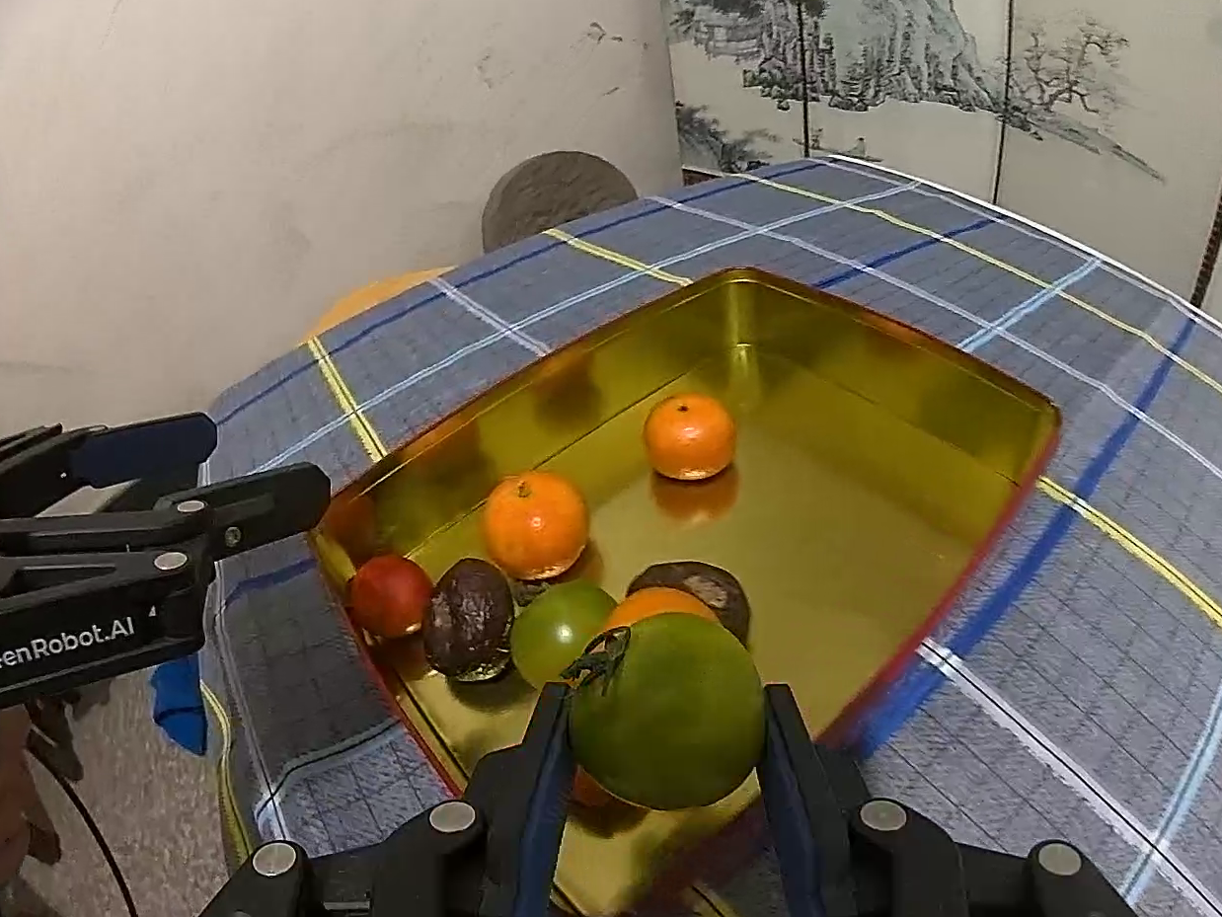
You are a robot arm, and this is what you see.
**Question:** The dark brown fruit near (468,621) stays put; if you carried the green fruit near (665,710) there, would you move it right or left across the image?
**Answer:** left

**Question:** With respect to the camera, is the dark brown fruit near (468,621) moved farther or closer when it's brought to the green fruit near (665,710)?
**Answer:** closer

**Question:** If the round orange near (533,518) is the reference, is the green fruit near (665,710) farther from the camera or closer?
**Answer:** closer

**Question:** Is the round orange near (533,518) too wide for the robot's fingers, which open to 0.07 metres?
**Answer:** no

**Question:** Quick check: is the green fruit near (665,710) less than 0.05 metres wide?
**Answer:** yes

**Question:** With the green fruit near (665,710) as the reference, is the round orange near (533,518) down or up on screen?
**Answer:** up

